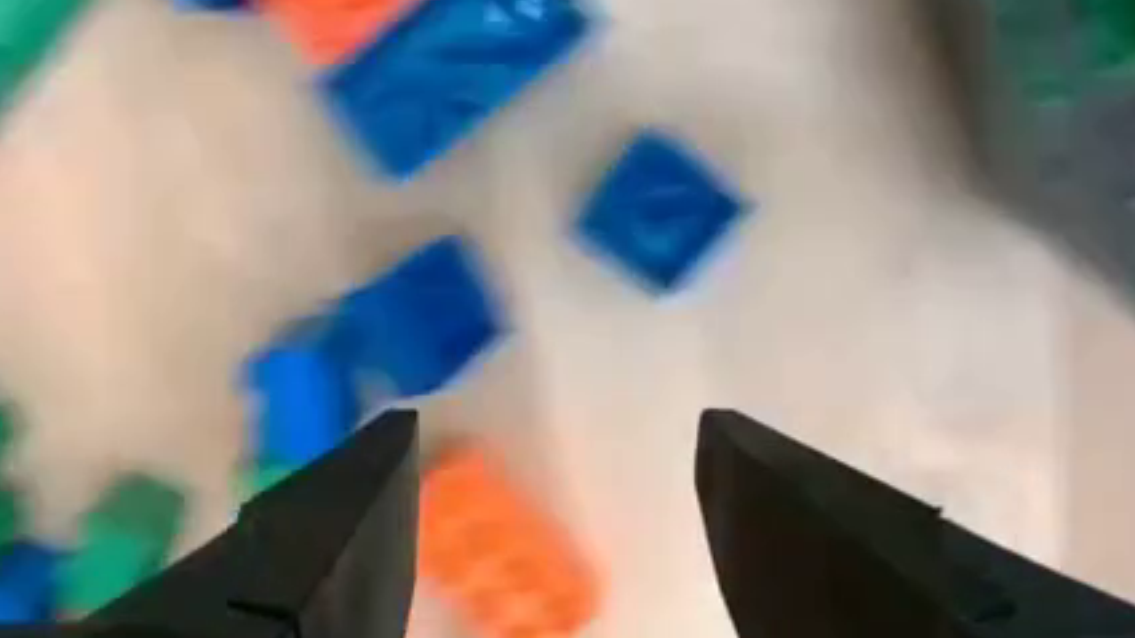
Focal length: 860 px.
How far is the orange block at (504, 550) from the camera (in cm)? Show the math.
Actual size ≈ 3.6 cm
Opposite edges: (453, 602), (541, 514)
Apparent size = sqrt((541 - 453)^2 + (602 - 514)^2) = 124 px
Distance = focal length * actual size / apparent size = 860 * 3.6 / 124 = 25.0 cm
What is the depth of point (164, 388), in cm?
26.7
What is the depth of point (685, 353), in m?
0.246
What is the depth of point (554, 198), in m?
0.238
